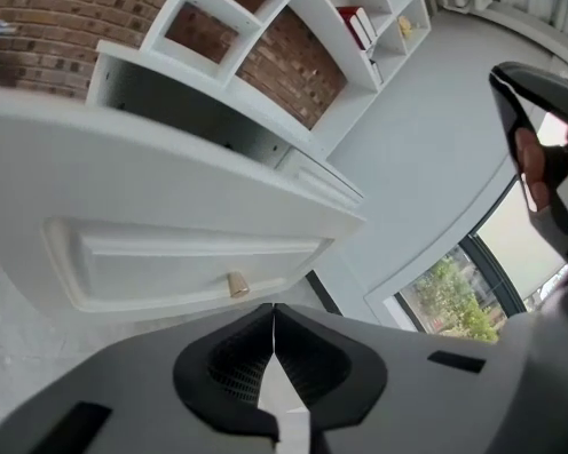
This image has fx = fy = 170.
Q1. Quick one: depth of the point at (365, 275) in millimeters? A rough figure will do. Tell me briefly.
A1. Around 1088 mm.

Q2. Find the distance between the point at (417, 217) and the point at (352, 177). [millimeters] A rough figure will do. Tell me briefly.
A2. They're about 501 mm apart.

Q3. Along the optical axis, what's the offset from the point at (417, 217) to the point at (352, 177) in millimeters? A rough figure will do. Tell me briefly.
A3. I'd say 255 mm.

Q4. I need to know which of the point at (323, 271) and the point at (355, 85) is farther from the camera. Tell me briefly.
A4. the point at (323, 271)

